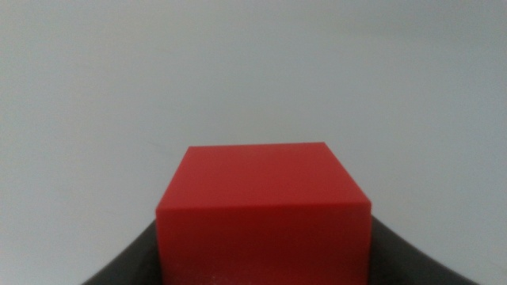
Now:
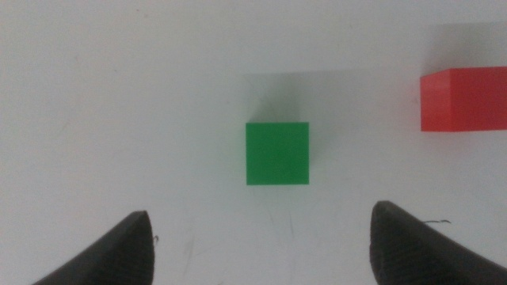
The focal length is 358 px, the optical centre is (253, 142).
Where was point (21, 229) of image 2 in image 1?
out of view
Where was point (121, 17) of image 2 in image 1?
[145, 149]
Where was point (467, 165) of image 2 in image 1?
out of view
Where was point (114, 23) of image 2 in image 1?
[135, 154]
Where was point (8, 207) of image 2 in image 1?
out of view
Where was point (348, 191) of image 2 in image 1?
out of view
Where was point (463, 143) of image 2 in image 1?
out of view
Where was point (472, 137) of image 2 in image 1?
out of view
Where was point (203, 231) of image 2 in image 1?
out of view
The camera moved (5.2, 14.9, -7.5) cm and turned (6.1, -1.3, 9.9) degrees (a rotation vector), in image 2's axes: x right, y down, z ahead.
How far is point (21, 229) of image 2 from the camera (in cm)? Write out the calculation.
In image 1: out of view, so can't triangulate
Depth ~ 31.5 cm
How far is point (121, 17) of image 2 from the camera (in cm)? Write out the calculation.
In image 1: (145, 149)
Lens distortion: small
Corrected for the turn = (145, 149) rotated by (-6.1, 1.3, -9.9) degrees = (159, 205)
Shift in y = 205 - 17 = 188 px
Pixels from centre = 205 - 142 = 63 px
Depth = (focal length * move down - pixels from centre * move ahead) / shift = (358 * 14.9 - 63 * (-7.5)) / 188 = (5334.2 - (-472.5)) / 188 = 5806.7 / 188 = 30.9 cm
